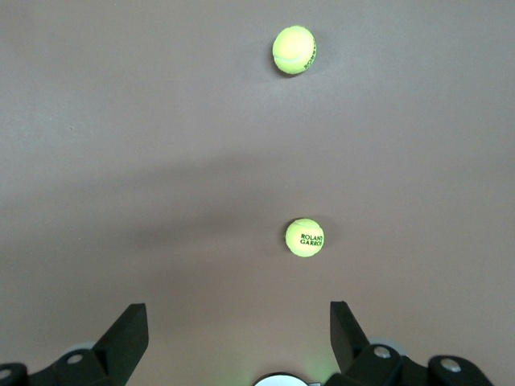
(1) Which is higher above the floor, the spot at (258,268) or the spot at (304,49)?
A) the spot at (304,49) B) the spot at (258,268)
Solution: A)
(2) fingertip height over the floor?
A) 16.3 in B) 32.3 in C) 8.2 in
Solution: A)
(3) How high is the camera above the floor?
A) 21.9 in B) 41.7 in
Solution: A)
